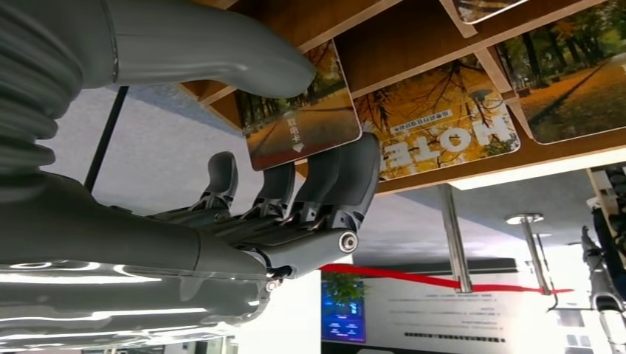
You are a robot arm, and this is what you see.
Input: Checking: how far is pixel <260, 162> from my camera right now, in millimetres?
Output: About 138 millimeters
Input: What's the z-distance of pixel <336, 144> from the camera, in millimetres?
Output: About 121 millimeters
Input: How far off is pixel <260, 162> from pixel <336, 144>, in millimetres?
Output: About 37 millimeters
